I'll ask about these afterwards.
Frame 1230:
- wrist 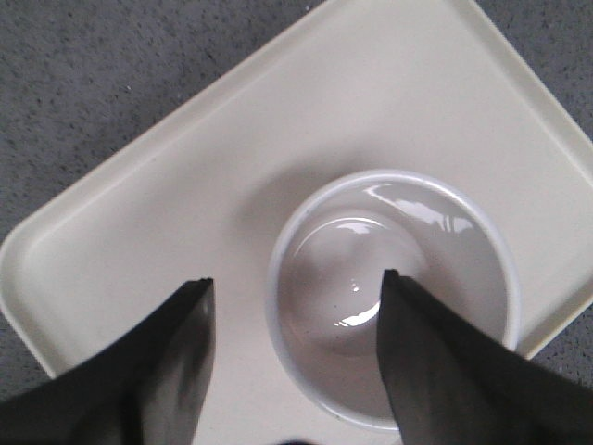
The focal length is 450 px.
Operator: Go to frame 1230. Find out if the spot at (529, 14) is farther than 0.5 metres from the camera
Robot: Nope.
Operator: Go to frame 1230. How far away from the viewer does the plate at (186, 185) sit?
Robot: 0.254 metres.
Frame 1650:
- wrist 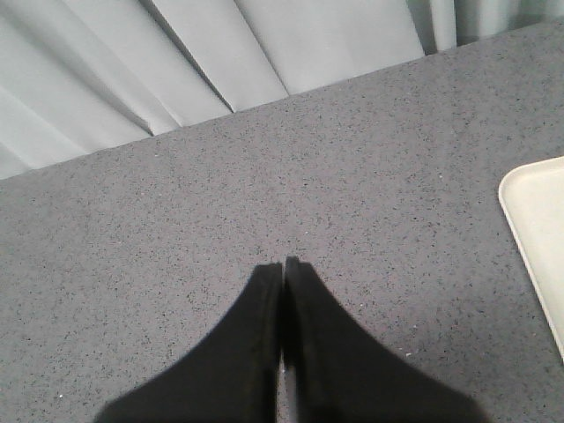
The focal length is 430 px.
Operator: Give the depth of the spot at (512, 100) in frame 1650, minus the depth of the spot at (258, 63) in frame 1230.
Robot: 0.244 metres.
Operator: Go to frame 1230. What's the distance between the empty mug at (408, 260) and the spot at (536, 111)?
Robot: 0.117 metres.
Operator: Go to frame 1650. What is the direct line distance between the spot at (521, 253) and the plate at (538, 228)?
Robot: 0.038 metres.
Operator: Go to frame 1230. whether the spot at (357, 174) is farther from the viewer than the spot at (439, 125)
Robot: Nope.
